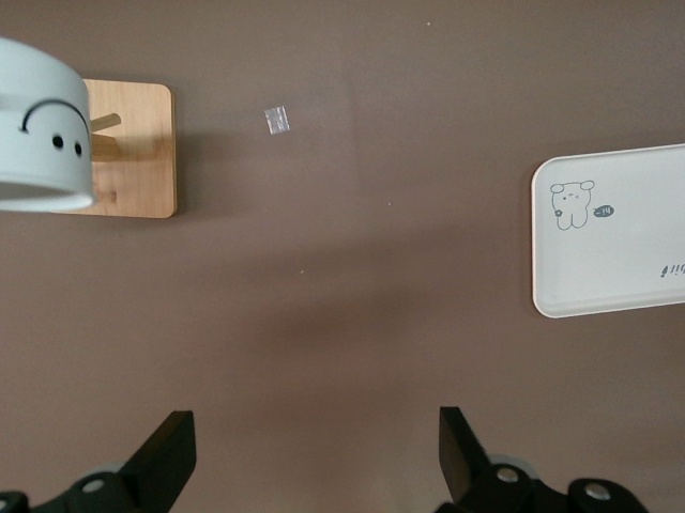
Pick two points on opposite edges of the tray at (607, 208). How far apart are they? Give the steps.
Real size ≈ 21.9 cm
Edge pixels: (608, 153), (608, 311)
Size in pixels = 311 − 153 = 158 px
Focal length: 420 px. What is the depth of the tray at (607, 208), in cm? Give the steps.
Depth = focal length × real size / size in pixels = 420 × 21.9 / 158 = 58.2 cm
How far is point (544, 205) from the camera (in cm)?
54.8
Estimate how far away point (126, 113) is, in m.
0.49
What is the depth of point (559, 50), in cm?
50.9
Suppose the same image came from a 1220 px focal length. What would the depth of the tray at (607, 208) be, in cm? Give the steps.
Depth = focal length × real size / size in pixels = 1220 × 21.9 / 158 = 169.1 cm
